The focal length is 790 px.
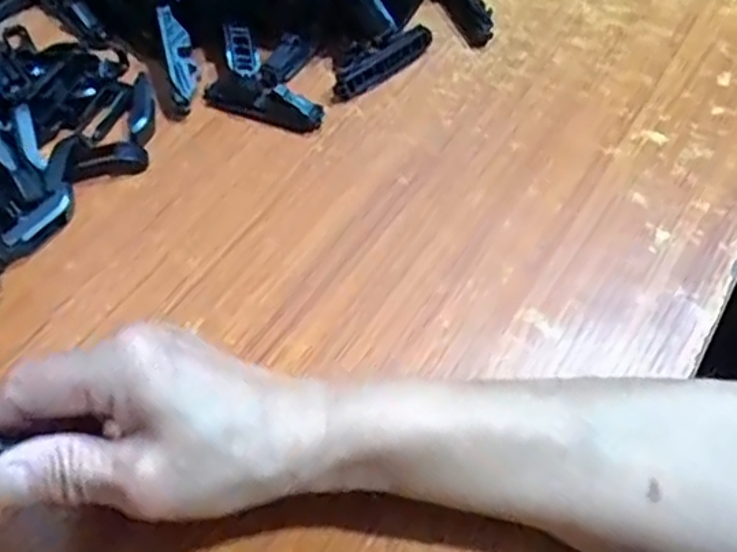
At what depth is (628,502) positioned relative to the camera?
291mm

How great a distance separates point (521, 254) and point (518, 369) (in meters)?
0.07

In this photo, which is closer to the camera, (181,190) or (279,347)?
(279,347)

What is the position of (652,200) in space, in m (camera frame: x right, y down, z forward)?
(0.158, -0.042, 0.437)

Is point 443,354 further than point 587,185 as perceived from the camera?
No

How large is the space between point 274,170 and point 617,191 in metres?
0.20

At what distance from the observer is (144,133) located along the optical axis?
0.48 meters

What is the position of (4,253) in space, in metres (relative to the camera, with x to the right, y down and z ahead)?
(-0.191, -0.012, 0.413)

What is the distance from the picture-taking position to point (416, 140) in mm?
478

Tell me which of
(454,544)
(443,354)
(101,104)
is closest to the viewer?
(454,544)

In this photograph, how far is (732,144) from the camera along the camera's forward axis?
1.507 feet

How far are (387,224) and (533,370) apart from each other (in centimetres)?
12.0

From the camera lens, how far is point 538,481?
297 millimetres

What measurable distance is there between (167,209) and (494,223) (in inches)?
7.23

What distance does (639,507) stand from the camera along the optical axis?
0.29 metres

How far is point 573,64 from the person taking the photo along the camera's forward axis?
1.680ft

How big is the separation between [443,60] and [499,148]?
8.4 cm

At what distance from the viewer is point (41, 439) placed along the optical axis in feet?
0.93

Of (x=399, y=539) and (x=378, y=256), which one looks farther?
(x=378, y=256)

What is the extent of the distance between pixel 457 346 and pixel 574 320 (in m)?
0.06

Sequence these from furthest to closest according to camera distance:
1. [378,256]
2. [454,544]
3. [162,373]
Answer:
1. [378,256]
2. [454,544]
3. [162,373]

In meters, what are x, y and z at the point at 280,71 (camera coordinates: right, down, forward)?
(-0.056, -0.130, 0.502)

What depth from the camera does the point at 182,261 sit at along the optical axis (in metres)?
0.42
